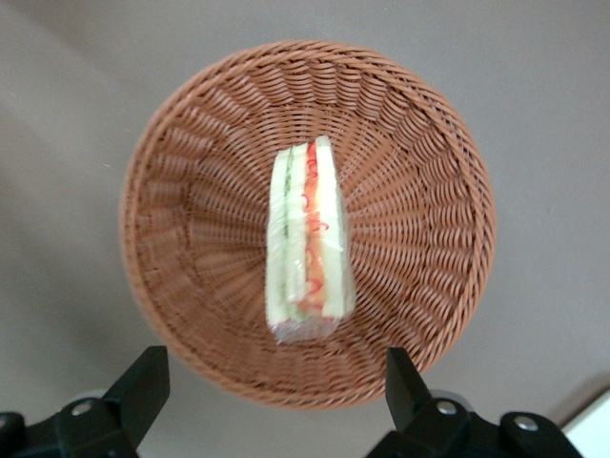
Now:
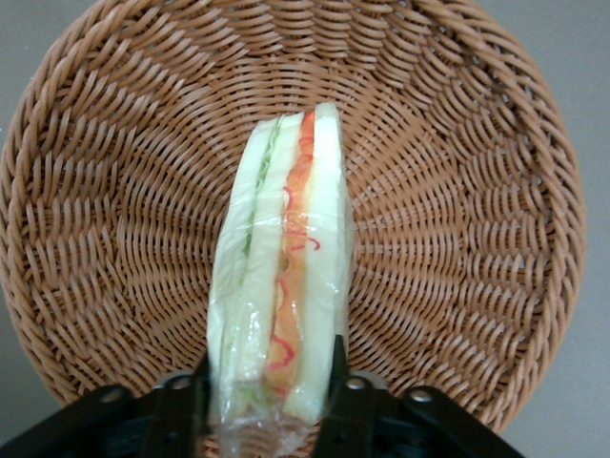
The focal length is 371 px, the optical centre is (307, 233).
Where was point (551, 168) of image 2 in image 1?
[467, 172]
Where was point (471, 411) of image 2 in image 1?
[432, 334]
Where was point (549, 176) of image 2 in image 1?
[467, 177]
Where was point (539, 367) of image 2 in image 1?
[473, 301]
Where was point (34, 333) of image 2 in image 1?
[146, 296]
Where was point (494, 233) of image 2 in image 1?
[443, 214]
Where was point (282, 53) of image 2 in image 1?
[293, 103]
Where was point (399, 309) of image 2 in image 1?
[384, 271]
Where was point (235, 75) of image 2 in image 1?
[263, 120]
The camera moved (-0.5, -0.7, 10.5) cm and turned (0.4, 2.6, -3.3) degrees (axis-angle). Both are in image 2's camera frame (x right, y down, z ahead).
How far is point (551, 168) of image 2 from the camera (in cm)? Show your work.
Match in image 1: (467, 172)
Lens distortion: small
Without the rotation = (467, 172) rotated by (-0.4, -2.6, 3.3) degrees = (450, 184)
Disparity in x = 450 - 551 = -101 px
Pixels from centre = 450 - 307 = 143 px
Depth = (focal length · move right - pixels from centre · move ahead) / disparity = (371 · (-0.5) - 143 · 10.5) / (-101) = (-185.5 - 1501.5) / (-101) = -1687 / (-101) = 16.7 cm
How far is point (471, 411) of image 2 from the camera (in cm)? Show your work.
Match in image 1: (432, 334)
Lens distortion: small
Without the rotation = (432, 334) rotated by (-0.4, -2.6, 3.3) degrees = (408, 342)
Disparity in y = 342 - 411 = -69 px
Pixels from centre = 342 - 233 = 109 px
Depth = (focal length · move down - pixels from centre · move ahead) / disparity = (371 · (-0.7) - 109 · 10.5) / (-69) = (-259.7 - 1144.5) / (-69) = -1404.2 / (-69) = 20.4 cm
